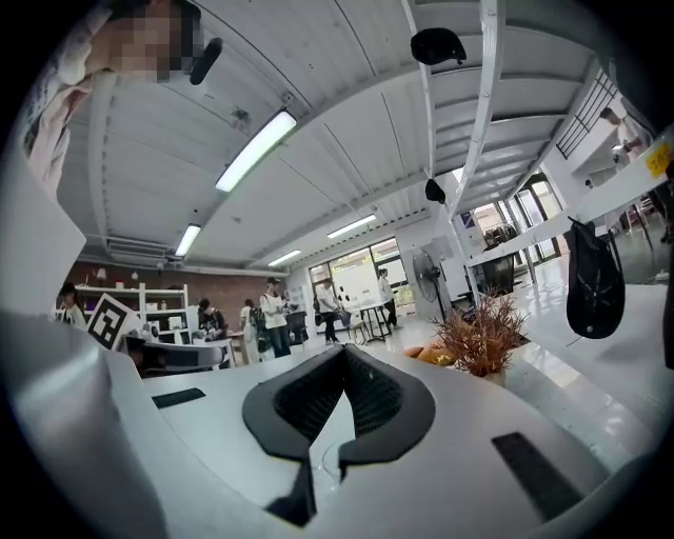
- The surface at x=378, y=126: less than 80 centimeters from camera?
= no
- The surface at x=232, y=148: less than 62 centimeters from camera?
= no
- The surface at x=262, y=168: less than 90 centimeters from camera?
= no
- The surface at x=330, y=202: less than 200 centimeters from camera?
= no
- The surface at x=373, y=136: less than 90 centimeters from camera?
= no
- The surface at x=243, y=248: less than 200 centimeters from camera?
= no
